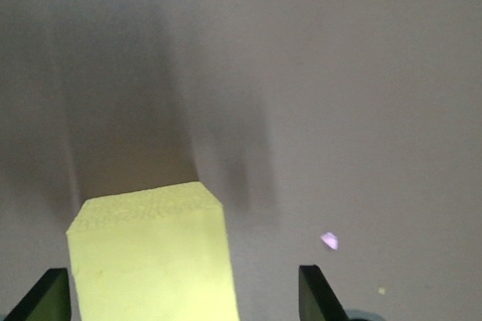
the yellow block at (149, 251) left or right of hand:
left
